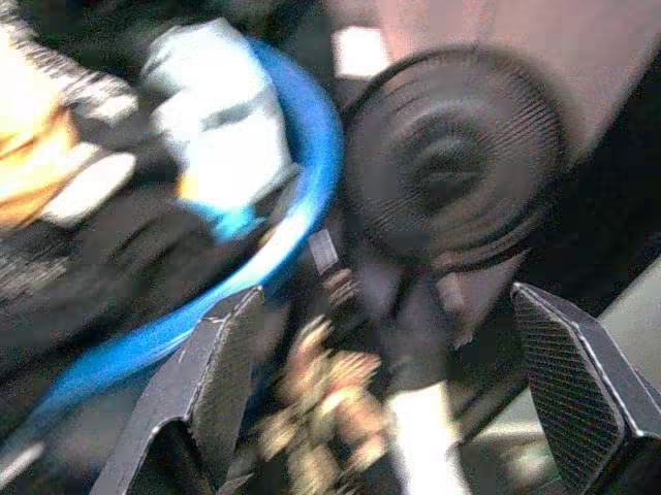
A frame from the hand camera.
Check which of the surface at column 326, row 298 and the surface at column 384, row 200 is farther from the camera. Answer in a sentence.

For the surface at column 326, row 298 versus the surface at column 384, row 200, the deeper object is the surface at column 384, row 200.

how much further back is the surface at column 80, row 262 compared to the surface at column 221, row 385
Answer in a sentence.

From the camera, the surface at column 80, row 262 is more distant than the surface at column 221, row 385 by 0.117 m.

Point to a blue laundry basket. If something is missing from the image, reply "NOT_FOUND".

column 298, row 196

